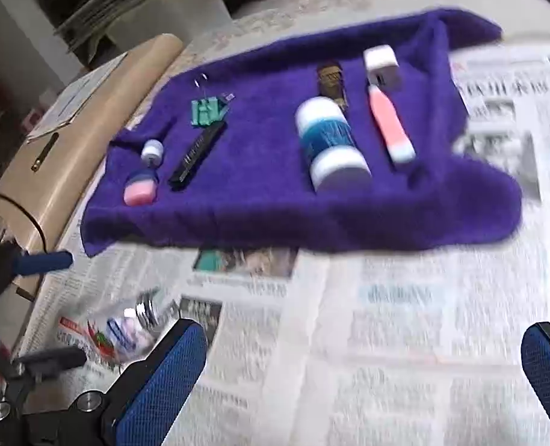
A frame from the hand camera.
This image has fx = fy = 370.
What depth would a depth sensor at the camera report for point [118, 216]?
=> around 0.310 m
From where this photo was taken, how far away is point [84, 38]?
=> around 1.481 m
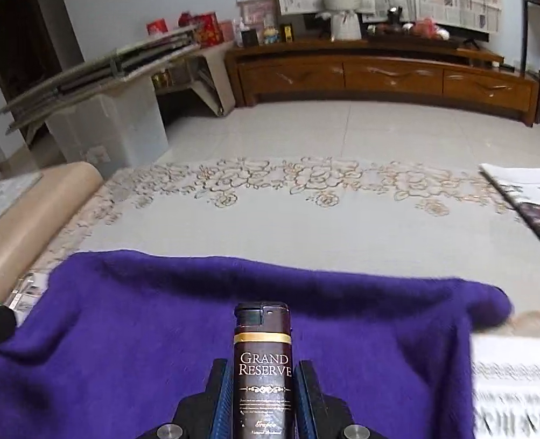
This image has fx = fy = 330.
What depth would a depth sensor at the camera report for point [412, 432]?
=> around 0.143 m
From where this photo was taken, how far away is point [343, 96]?
=> around 1.858 m
